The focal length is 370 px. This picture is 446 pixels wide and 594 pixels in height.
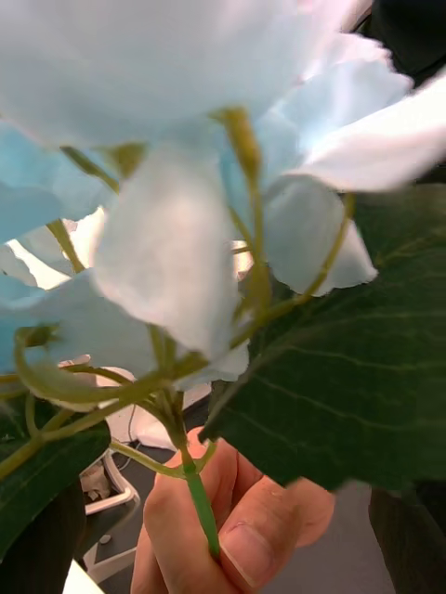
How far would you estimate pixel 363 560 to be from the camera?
1311 mm

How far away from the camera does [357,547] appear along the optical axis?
137.0 centimetres

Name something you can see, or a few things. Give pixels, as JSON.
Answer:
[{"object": "pale-blue hydrangea", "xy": [187, 187]}]

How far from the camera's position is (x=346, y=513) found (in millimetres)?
1525

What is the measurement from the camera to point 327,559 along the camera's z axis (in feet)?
4.432
